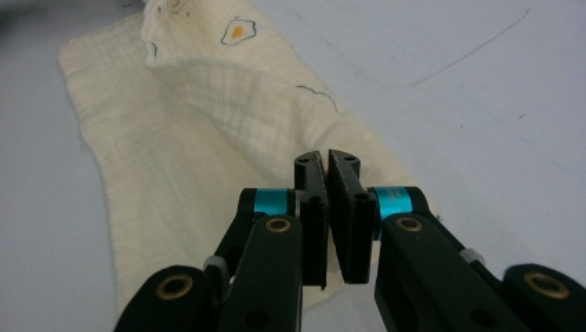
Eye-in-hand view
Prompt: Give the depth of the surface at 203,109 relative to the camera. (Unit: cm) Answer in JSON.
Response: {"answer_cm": 19.6}

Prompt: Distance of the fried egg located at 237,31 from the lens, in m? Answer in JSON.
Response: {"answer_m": 0.234}

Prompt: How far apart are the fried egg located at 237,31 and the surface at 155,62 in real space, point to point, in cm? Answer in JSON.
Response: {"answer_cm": 6.8}

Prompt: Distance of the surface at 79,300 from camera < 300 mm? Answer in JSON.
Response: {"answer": true}

